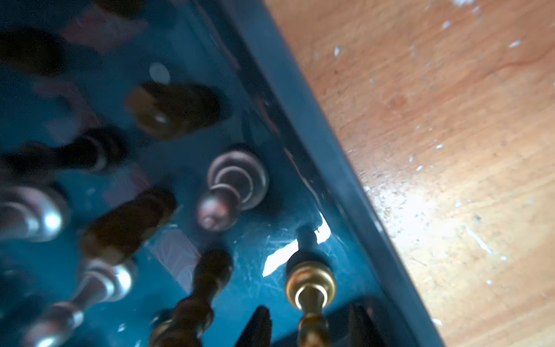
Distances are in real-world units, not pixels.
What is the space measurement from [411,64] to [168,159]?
11.2 cm

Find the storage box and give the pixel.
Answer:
(330, 177)

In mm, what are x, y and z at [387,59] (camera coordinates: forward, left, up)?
(100, -47, 45)

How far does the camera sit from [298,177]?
0.372ft

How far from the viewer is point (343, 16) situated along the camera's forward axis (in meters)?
0.097

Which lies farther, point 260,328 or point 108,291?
point 108,291

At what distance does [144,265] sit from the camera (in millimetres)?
133

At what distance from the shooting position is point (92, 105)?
0.370 ft

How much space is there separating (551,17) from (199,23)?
0.469ft

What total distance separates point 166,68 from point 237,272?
9.4cm

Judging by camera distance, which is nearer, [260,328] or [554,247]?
[260,328]

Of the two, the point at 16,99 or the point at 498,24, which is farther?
the point at 16,99

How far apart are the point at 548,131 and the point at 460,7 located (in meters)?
0.070

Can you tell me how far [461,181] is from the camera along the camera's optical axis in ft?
0.365

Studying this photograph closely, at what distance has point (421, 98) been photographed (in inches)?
4.05

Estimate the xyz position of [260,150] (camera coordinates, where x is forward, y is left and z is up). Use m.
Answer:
(0.112, 0.007, 0.010)

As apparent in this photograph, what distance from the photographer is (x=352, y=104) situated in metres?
0.106

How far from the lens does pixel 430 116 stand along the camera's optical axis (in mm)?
105
